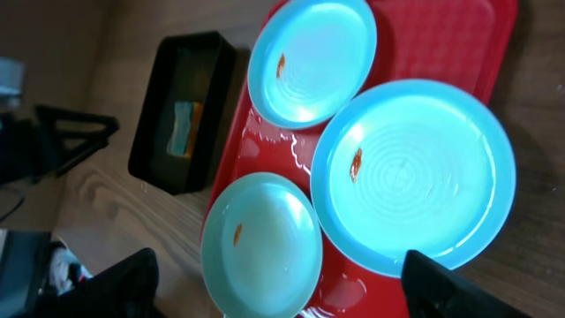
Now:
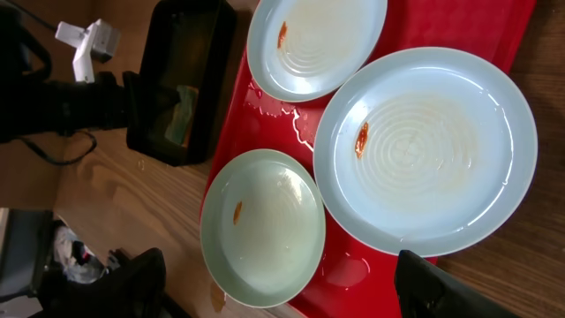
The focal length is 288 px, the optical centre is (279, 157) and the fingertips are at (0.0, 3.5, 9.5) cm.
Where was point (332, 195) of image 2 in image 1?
[328, 217]
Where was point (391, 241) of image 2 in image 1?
[386, 262]
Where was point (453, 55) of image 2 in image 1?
[437, 87]
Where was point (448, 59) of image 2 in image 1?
[433, 91]
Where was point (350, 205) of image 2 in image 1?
[346, 227]
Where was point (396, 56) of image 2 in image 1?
[386, 86]
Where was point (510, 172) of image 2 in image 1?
[493, 197]
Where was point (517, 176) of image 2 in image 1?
[499, 200]
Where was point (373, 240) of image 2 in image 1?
[369, 262]
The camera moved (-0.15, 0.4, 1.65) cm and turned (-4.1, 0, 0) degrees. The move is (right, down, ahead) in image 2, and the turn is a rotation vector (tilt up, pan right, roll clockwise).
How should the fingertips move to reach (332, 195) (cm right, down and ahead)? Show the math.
Match in image 1: (328, 217)
Lens distortion: small
With the camera's turn undone = (328, 217) rotated by (4.1, 0, 0) degrees = (327, 196)
Disparity in x = 327 - 332 = -5 px, too small to triangulate
Depth ~ 30.3 cm
Right of the camera = (x - centre x) * depth / focal length = (332 - 279) * 30.3 / 288 = 5.6 cm
Down from the camera = (y - centre y) * depth / focal length = (195 - 157) * 30.3 / 288 = 4.0 cm
Offset = (right, down, depth) - fingertips = (5.6, 4.0, 30.3) - (0.0, 3.5, 9.5) = (5.6, 0.5, 20.8) cm
Between the fingers? no
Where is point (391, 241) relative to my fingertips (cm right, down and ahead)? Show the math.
Match in image 1: (386, 262)
Lens distortion: small
With the camera's turn undone = (386, 262) rotated by (4.1, 0, 0) degrees = (384, 239)
Disparity in x = 384 - 391 = -7 px, too small to triangulate
Depth ~ 26.0 cm
Right of the camera = (x - centre x) * depth / focal length = (391 - 279) * 26.0 / 288 = 10.1 cm
Down from the camera = (y - centre y) * depth / focal length = (241 - 157) * 26.0 / 288 = 7.6 cm
Offset = (right, down, depth) - fingertips = (10.1, 7.6, 26.0) - (0.0, 3.5, 9.5) = (10.1, 4.1, 16.5) cm
Between the fingers? no
